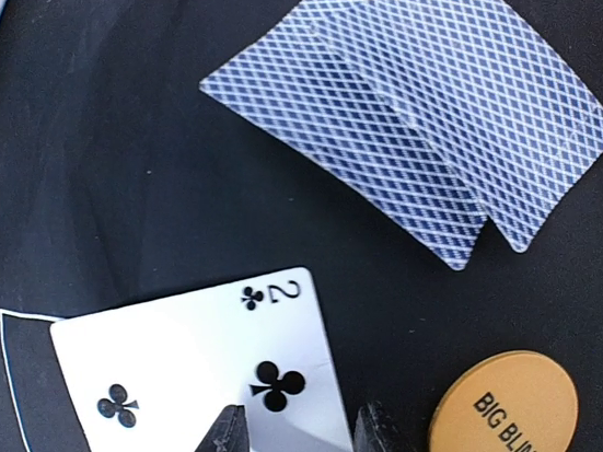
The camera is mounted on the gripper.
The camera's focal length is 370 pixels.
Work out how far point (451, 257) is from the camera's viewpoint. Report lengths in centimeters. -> 8 centimeters
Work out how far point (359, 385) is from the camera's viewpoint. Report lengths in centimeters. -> 9 centimeters
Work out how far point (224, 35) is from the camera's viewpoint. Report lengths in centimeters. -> 11 centimeters
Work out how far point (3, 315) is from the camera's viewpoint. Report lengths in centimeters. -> 11 centimeters
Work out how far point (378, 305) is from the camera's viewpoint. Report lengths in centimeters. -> 9 centimeters
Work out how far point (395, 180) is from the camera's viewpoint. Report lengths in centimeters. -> 9 centimeters
